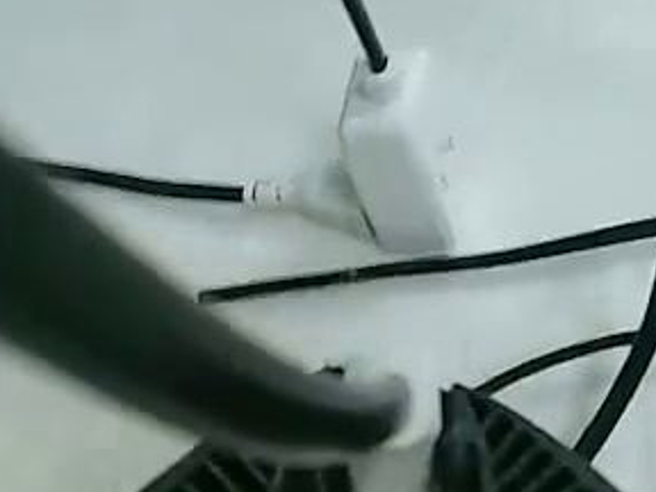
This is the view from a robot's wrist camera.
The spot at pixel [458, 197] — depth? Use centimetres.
The camera is separated from the spot at pixel [458, 197] by 27.6 centimetres.
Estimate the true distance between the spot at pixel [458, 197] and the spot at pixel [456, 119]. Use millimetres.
The vector from the spot at pixel [458, 197] to the spot at pixel [456, 119] has a length of 28 millimetres.
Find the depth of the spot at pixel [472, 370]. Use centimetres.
The estimated depth of the spot at pixel [472, 370] from the camera is 24.6 centimetres.
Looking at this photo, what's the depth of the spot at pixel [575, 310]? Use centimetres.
The z-distance from the camera to the spot at pixel [575, 310] is 24.7 centimetres.
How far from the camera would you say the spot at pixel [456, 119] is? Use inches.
In this image, the depth of the spot at pixel [456, 119] is roughly 11.5 inches.
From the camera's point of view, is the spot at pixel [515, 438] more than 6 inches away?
No
